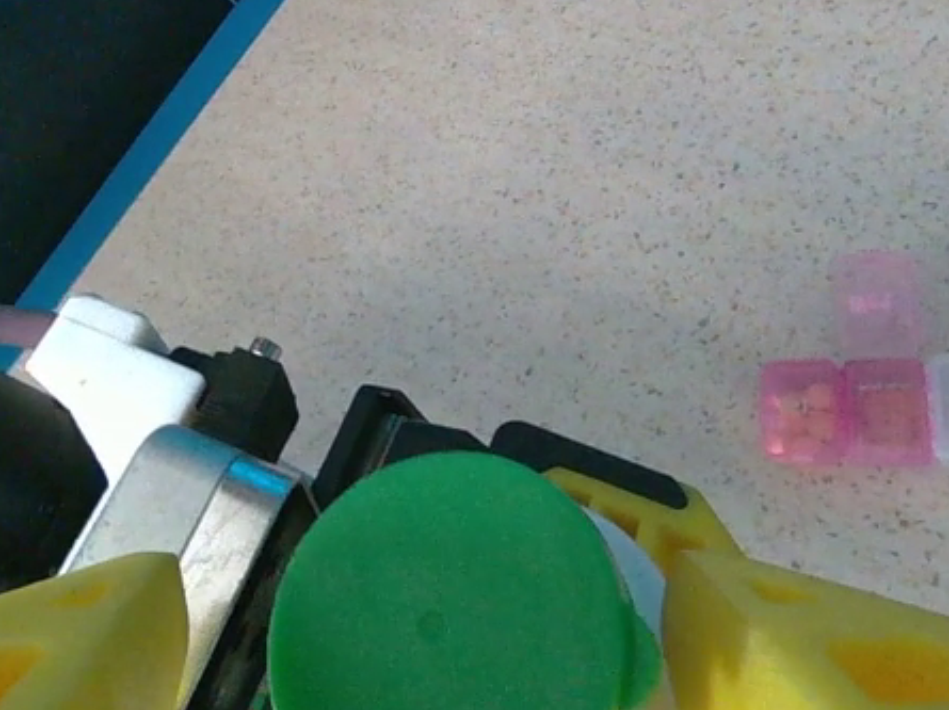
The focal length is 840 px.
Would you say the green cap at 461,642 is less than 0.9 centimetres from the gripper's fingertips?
No
